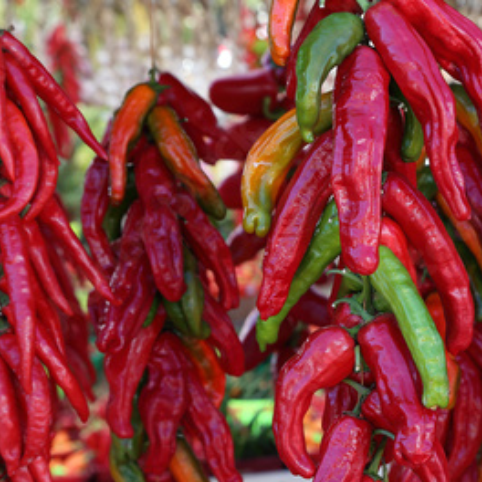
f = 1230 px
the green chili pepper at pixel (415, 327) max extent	11 centimeters
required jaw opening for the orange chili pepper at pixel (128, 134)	2 centimeters
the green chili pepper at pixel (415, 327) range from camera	78 centimeters
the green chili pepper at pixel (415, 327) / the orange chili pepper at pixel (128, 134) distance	39 centimeters
